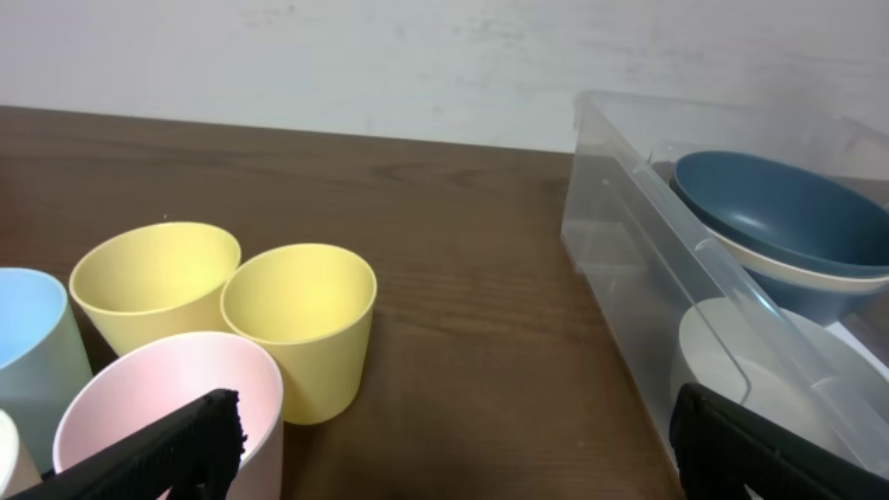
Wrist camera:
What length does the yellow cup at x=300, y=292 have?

About 9.5 cm.

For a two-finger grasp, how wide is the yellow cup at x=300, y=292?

About 6.3 cm.

